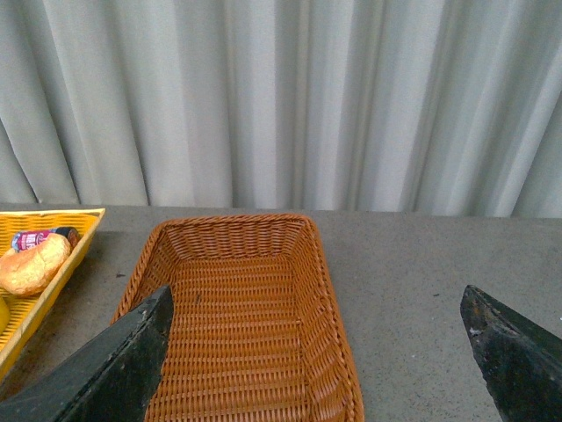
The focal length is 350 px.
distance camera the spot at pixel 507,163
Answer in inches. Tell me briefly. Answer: About 25.4 in from the camera.
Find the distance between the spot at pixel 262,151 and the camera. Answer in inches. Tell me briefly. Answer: 25.8 in or so.
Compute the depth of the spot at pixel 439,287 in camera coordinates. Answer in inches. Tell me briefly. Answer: 20.1 in or so.
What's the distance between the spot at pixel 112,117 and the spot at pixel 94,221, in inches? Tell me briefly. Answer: 7.2 in
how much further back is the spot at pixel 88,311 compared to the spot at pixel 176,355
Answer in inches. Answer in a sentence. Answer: The spot at pixel 88,311 sits 3.0 in further back.
